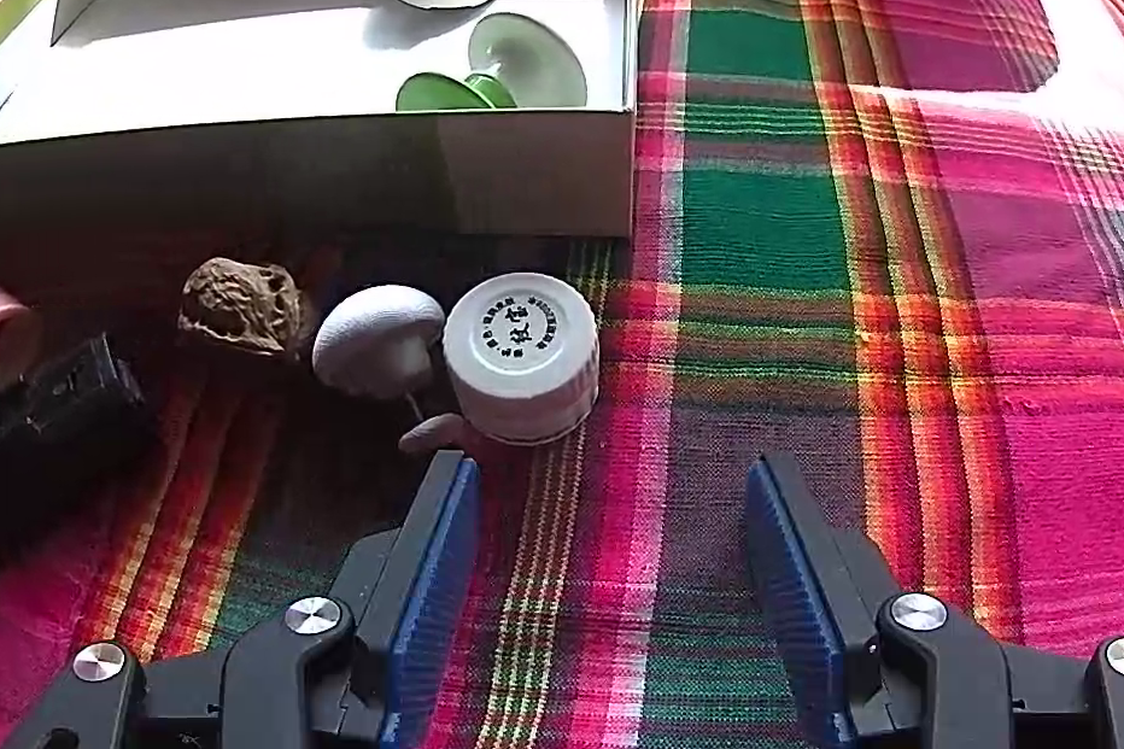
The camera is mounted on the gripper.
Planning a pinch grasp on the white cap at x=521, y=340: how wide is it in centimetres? 2.6cm
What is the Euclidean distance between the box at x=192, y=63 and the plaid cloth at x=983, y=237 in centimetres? 24.4cm
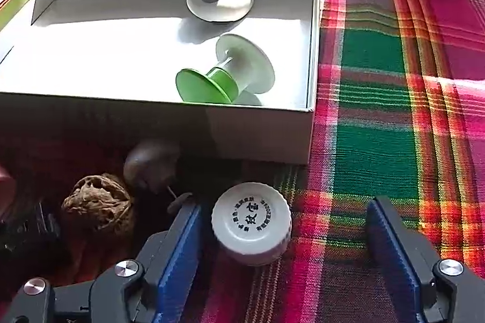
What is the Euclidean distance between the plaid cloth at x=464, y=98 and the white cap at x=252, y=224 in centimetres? 13.3cm
